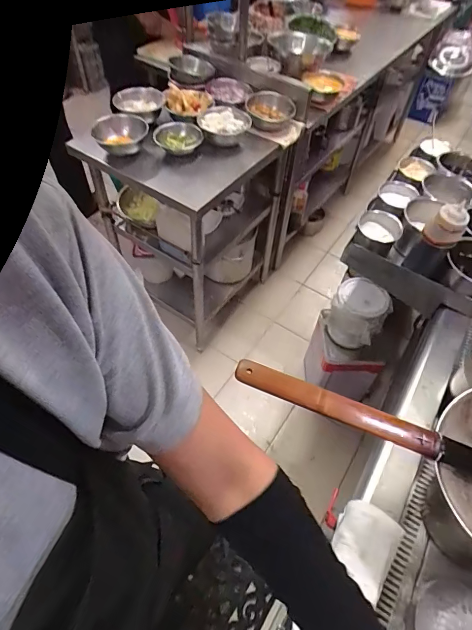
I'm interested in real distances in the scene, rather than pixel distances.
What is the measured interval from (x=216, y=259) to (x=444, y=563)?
1.204 m

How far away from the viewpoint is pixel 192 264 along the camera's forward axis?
136.4cm

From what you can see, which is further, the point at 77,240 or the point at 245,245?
the point at 245,245

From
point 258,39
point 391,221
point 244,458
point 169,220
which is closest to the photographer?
point 244,458

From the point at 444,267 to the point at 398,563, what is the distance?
0.655 meters

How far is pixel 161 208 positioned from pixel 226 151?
28.5 centimetres

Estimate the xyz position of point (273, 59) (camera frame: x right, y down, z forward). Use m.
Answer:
(0.151, -1.024, 1.550)

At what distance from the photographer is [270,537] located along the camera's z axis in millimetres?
360

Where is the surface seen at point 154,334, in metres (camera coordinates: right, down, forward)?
(-0.061, 0.015, 0.292)

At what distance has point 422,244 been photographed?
0.949 metres

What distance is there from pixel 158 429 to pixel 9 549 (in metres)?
0.111

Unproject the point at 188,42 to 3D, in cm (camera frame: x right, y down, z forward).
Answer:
(-19.1, -110.6, 156.6)

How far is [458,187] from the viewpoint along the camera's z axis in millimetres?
1128

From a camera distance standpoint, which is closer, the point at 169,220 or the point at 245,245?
the point at 169,220

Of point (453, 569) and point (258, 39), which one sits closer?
point (453, 569)

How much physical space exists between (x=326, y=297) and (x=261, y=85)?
3.453 ft

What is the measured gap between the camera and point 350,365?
143.7 centimetres

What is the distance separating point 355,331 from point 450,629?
2.670ft

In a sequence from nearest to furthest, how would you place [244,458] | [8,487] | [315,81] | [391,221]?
[8,487]
[244,458]
[391,221]
[315,81]

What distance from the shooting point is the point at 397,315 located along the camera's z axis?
5.427 ft

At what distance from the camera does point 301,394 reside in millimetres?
605

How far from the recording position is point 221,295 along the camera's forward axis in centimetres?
182.0

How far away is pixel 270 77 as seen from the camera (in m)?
1.321
